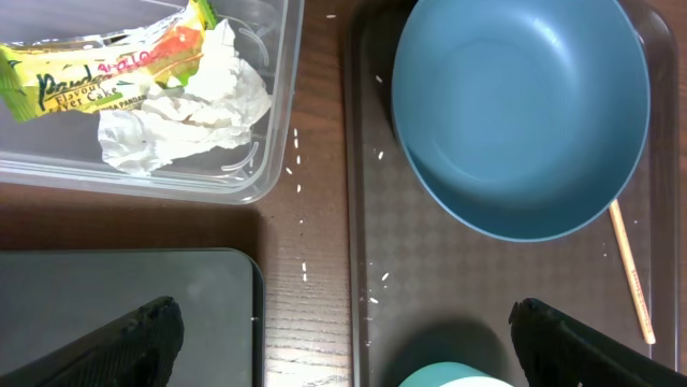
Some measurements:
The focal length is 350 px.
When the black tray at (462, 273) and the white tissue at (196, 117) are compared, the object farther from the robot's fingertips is the black tray.
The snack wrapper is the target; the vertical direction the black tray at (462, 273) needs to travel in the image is up.
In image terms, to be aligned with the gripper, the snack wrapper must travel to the right.
